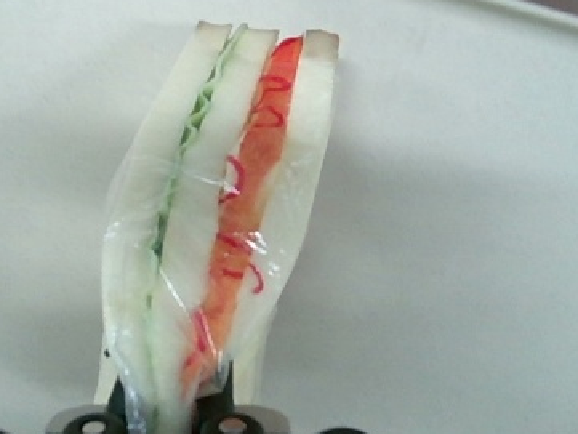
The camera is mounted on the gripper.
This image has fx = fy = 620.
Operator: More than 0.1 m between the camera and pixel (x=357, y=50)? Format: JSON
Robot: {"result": true}
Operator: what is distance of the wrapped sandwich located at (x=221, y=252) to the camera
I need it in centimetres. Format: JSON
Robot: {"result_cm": 13.6}
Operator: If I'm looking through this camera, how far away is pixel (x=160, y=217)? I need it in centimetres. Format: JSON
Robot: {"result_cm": 13.4}
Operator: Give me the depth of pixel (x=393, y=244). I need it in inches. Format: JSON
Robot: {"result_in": 9.9}
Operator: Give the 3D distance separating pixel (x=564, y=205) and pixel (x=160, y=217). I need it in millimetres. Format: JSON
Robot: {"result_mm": 184}
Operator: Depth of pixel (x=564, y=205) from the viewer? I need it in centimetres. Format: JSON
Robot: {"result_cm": 25.8}
